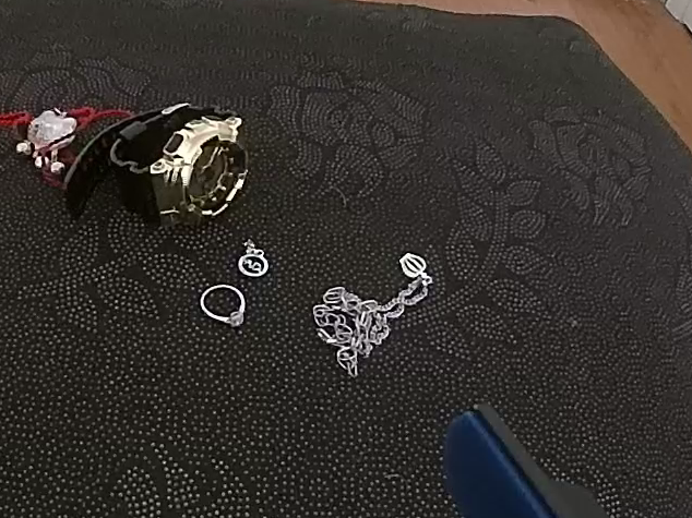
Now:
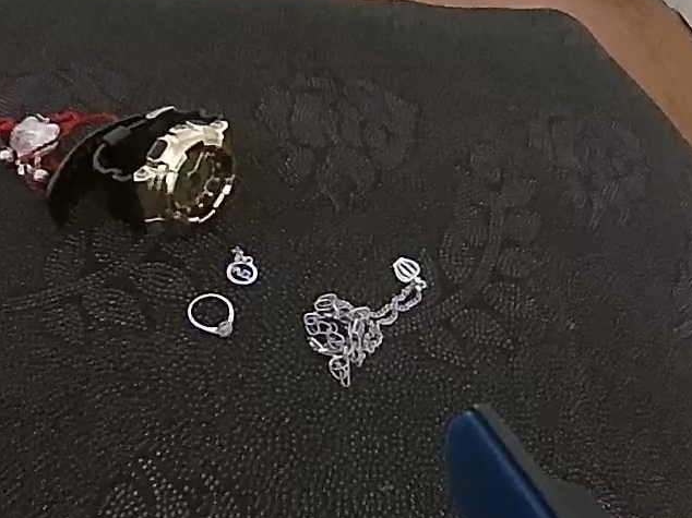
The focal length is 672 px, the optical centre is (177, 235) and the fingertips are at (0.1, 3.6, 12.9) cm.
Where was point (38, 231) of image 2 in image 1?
[54, 222]
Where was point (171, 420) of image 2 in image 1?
[182, 407]
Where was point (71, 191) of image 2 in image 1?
[86, 183]
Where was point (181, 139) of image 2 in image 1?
[197, 133]
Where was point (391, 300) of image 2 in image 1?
[398, 294]
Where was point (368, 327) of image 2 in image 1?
[375, 320]
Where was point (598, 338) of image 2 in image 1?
[600, 335]
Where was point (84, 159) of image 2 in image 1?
[101, 153]
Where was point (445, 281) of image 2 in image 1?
[451, 277]
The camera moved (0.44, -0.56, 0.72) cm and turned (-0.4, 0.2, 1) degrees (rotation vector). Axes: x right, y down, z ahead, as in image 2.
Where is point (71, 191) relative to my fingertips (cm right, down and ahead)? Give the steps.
Match in image 1: (86, 183)
Lens distortion: small
With the camera's turn undone = (86, 183) rotated by (0.4, -0.2, -1) degrees = (83, 180)
Shift in x = 83 - 71 = 12 px
Pixels from centre = 83 - 177 = -94 px
Depth = (focal length × move right - pixels from centre × move ahead) / shift = (672 × 0.44 - (-94) × 0.72) / 12 = (295.68 - (-67.68)) / 12 = 363.36 / 12 = 30.3 cm
Right of the camera = (x - centre x) × depth / focal length = (71 - 177) × 30.3 / 672 = -4.8 cm
Down from the camera = (y - centre y) × depth / focal length = (191 - 235) × 30.3 / 672 = -2.0 cm
From the fingertips = (right, down, depth) - fingertips = (-4.8, -2.0, 30.3) - (0.1, 3.6, 12.9) = (-4.9, -5.6, 17.4) cm
Would closing now pinch that exact spot? no
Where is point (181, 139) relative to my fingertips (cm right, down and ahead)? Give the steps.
Match in image 1: (197, 133)
Lens distortion: too large to triangulate
Depth ≈ 28.4 cm
Right of the camera = (x - centre x) × depth / focal length = (181 - 177) × 28.4 / 672 = 0.2 cm
Down from the camera = (y - centre y) × depth / focal length = (139 - 235) × 28.4 / 672 = -4.1 cm
From the fingertips = (right, down, depth) - fingertips = (0.2, -4.1, 28.4) - (0.1, 3.6, 12.9) = (0.1, -7.7, 15.5) cm
Would closing now pinch that exact spot? no
